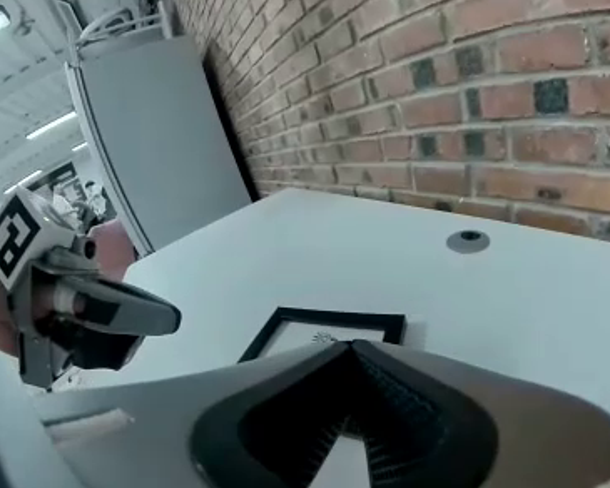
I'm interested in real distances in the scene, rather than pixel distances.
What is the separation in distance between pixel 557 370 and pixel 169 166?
1.213m

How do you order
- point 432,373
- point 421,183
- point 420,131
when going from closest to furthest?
point 432,373 < point 420,131 < point 421,183

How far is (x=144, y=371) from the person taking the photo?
1.003 ft

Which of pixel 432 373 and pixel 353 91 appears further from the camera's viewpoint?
pixel 353 91

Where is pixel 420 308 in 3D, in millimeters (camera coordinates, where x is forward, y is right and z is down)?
(239, 116, 69)

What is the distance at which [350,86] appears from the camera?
43.7 centimetres

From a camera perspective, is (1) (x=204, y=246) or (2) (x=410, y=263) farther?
(1) (x=204, y=246)

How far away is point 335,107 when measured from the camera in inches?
19.99

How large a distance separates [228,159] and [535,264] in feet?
3.775

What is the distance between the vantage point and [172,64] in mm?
881

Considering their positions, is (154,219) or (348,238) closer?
(348,238)

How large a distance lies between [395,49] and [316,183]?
45.7 cm

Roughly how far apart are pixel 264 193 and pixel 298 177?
1.337 feet

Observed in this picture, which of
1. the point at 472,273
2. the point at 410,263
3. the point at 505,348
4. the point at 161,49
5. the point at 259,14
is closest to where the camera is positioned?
the point at 505,348

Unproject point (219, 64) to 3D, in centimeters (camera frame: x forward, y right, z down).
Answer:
(94.6, -40.3, -76.6)

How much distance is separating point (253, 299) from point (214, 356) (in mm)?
99

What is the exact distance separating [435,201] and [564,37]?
0.319 metres

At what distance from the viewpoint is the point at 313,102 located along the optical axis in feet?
1.846

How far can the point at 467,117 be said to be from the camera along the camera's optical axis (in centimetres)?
28.2

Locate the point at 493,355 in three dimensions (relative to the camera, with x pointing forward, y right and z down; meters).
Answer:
(0.162, 0.148, 0.095)

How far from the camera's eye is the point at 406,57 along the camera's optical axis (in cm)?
30.7

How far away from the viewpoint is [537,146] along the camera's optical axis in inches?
8.54

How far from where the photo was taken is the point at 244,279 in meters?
0.428
